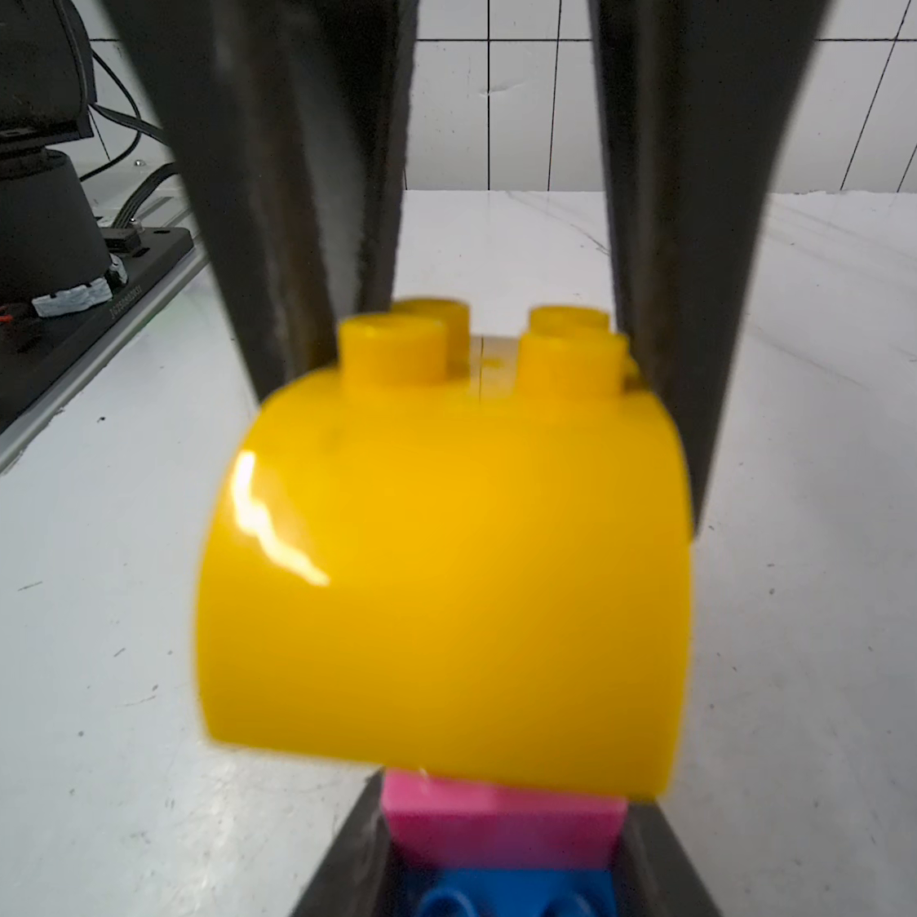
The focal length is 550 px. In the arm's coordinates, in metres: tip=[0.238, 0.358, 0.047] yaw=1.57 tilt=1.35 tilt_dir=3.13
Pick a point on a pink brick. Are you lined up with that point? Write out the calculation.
Pink brick: at (460, 824)
Where the gripper would land, going straight down: (503, 802)
Error right in the picture ≈ -0.007 m
Error up in the picture ≈ -0.014 m
Picture right, in the arm's axes = (cos(yaw), sin(yaw)) = (cos(1.57), sin(1.57)) = (0.001, 1.000)
Picture up, in the arm's axes = (-sin(yaw), cos(yaw)) = (-1.000, 0.001)
Move = error right × picture right + error up × picture up = -0.007 × (0.001, 1.000) + (-0.014) × (-1.000, 0.001) = (0.014, -0.007) m
Target = tip + move = (0.238, 0.358) + (0.014, -0.007) = (0.252, 0.351) m
Length of the move = √(0.014² + (-0.007)²) = 0.016 m
Lined up (within 0.02 m)? 0.016 < 0.02, so yes
